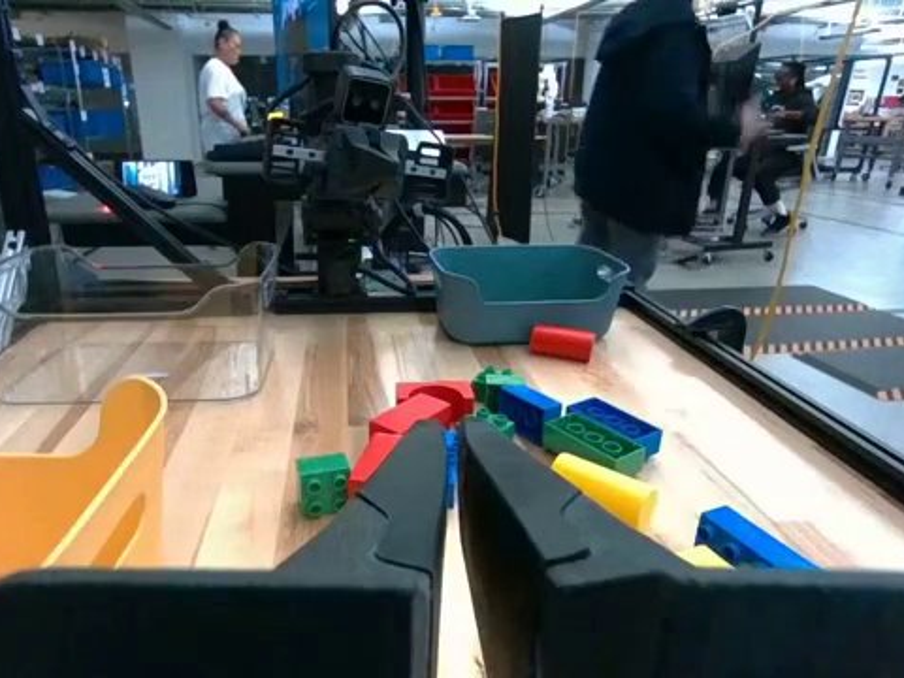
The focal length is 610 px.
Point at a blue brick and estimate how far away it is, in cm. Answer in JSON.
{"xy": [532, 407], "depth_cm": 46.5}
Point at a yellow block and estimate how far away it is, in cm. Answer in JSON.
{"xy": [628, 498], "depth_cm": 36.3}
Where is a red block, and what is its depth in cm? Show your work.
Location: (560, 341)
Edge pixels: (531, 335), (592, 348)
Span in pixels = √((592 - 531)² + (348 - 335)²) = 62 px
Real span ≈ 6.1 cm
Distance from the camera = focal length · real span / span in pixels = 610 · 6.1 / 62 = 60.0 cm
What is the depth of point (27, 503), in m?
0.308
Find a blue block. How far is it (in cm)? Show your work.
Location: (594, 407)
Edge pixels: (579, 402), (660, 446)
Span in pixels = √((660 - 579)² + (446 - 402)²) = 92 px
Real span ≈ 6.7 cm
Distance from the camera = focal length · real span / span in pixels = 610 · 6.7 / 92 = 44.4 cm
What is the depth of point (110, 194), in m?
0.697
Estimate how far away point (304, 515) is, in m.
0.385
